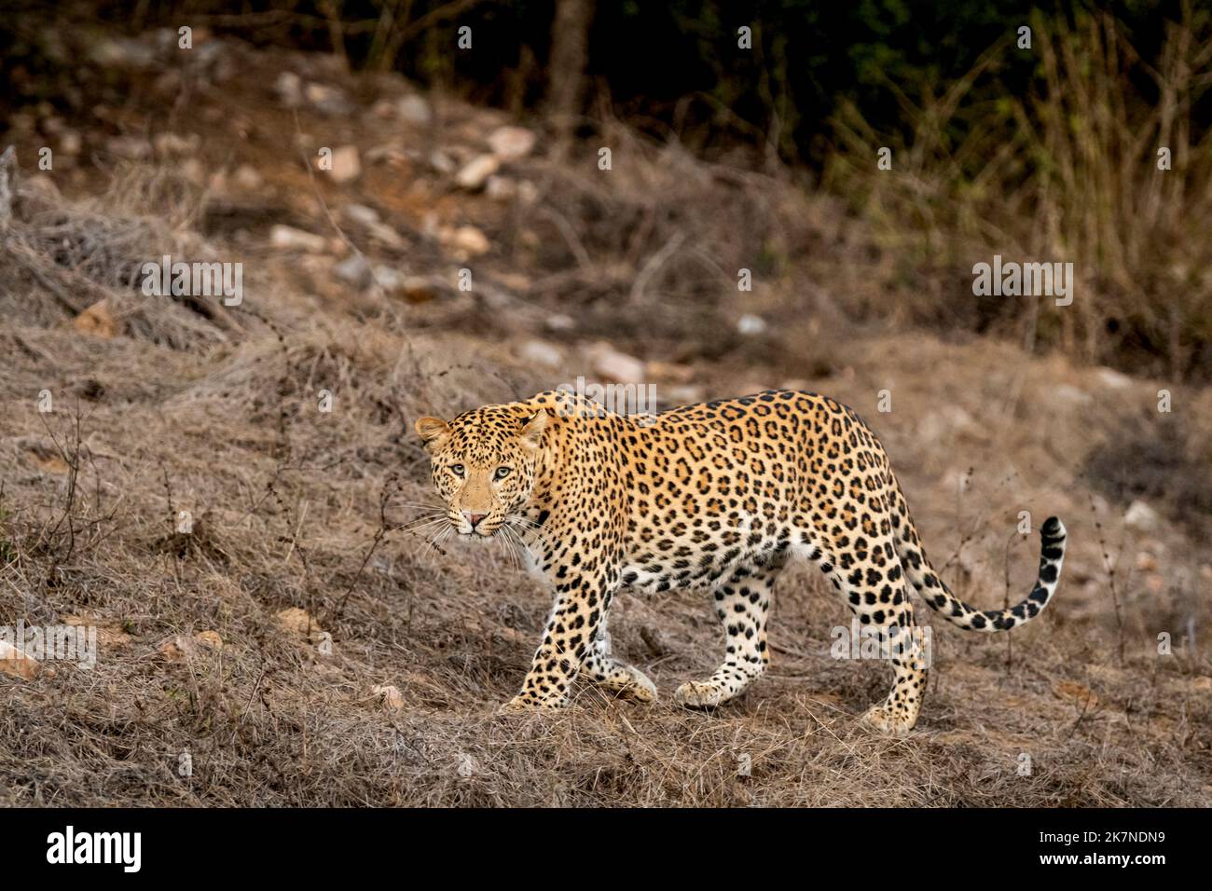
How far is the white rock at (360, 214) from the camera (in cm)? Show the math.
Edges: (344, 209), (380, 220)
Actual span ≈ 32.0 cm
Apparent span = √((380 − 344)² + (220 − 209)²) = 38 px
Focal length ≈ 1680 px
Distance from the camera = focal length × actual span ÷ apparent span = 1680 × 32.0 ÷ 38 = 1414.7 cm
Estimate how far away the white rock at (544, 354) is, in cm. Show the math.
Edges: (519, 346), (564, 360)
Actual span ≈ 34.5 cm
Apparent span = √((564 − 519)² + (360 − 346)²) = 47 px
Distance from the camera = focal length × actual span ÷ apparent span = 1680 × 34.5 ÷ 47 = 1233.2 cm
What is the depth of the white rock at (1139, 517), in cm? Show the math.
Edges: (1122, 517), (1159, 517)
Actual span ≈ 25.5 cm
Apparent span = 1159 − 1122 = 37 px
Distance from the camera = focal length × actual span ÷ apparent span = 1680 × 25.5 ÷ 37 = 1157.8 cm
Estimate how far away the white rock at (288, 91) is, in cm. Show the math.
Edges: (288, 71), (288, 107)
Actual span ≈ 35.0 cm
Apparent span = 107 − 71 = 36 px
Distance from the camera = focal length × actual span ÷ apparent span = 1680 × 35.0 ÷ 36 = 1633.3 cm
